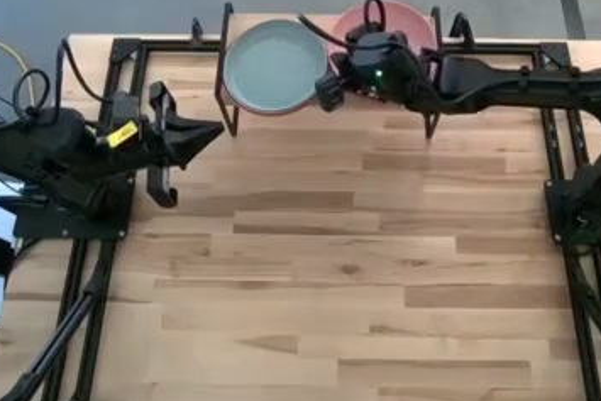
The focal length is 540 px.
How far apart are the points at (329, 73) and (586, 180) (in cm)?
47.0
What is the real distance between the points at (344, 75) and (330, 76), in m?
0.034
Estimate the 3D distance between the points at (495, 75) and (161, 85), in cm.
45.3
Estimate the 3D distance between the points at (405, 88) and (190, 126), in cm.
29.8
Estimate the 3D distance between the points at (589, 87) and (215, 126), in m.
0.478
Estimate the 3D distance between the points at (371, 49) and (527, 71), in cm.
20.6
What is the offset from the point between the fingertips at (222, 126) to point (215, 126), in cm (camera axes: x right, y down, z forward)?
-0.8, 0.0, -0.6
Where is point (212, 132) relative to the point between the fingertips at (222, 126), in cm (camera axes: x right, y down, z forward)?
-1.2, 0.9, -0.6
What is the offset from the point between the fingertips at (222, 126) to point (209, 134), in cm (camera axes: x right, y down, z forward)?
-1.7, 1.1, -0.7
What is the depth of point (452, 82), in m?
0.724
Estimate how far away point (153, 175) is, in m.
0.657
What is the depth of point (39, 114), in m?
0.653
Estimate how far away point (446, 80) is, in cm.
72.8
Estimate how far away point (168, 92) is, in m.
0.773
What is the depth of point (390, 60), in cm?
70.5
